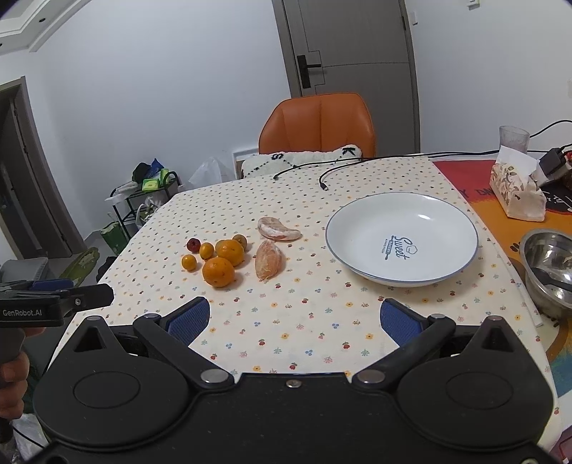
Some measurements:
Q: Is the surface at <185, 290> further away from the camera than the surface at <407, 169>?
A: no
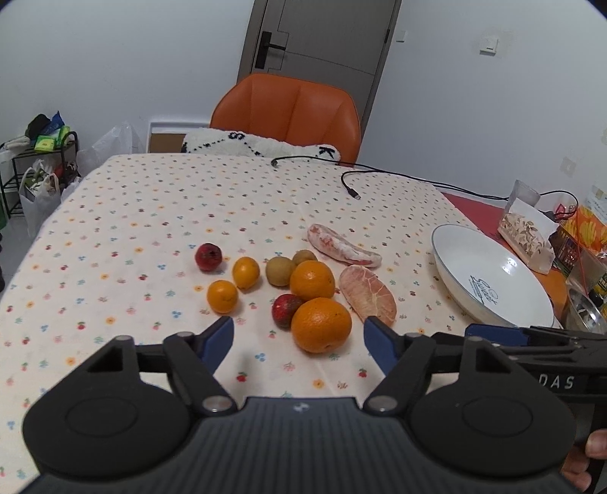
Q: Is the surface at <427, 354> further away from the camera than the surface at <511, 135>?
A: no
